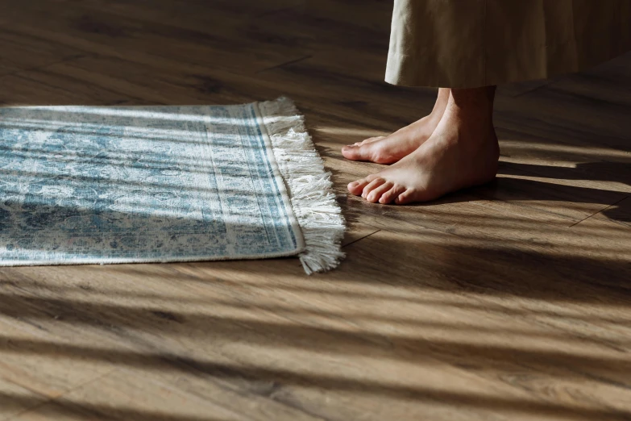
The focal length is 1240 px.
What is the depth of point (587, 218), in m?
1.755
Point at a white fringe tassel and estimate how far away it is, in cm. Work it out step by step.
Position in the image: (305, 185)
Opposite edges: (278, 99), (331, 268)
Size in the image = √((331 - 278)² + (268 - 99)²) = 177 px
True size ≈ 26.0 cm
Depth = focal length · true size / size in the image = 1240 · 26.0 / 177 = 182.1 cm
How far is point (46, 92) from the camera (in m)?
2.201
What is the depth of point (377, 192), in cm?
178.5
